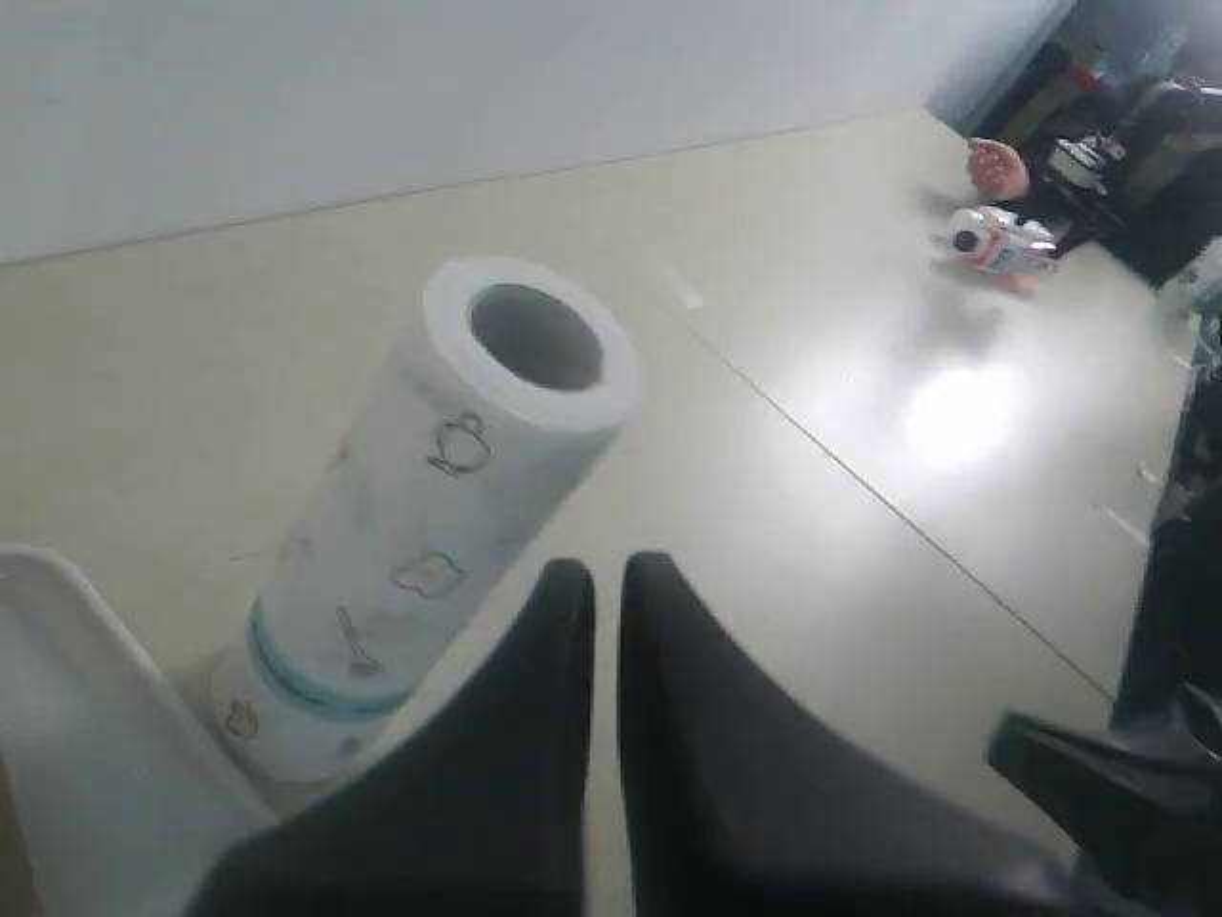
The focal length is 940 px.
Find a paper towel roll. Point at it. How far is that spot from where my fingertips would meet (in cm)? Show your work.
Where the fingertips would meet: pixel (620, 666), depth ≈ 12.0 cm
Paper towel roll: pixel (503, 392), depth ≈ 27.5 cm
Ahead = object depth - fingertip depth = 27.5 - 12.0 = 15.5 cm
Right of the fingertips ≈ -3.2 cm
Down from the fingertips ≈ -3.9 cm
Distance = sqrt(ahead^2 + right^2 + down^2) = sqrt(15.5^2 + (-3.2)^2 + (-3.9)^2) = 16.3 cm
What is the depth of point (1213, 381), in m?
1.42
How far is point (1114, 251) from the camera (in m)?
1.71
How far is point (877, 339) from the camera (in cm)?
101.8
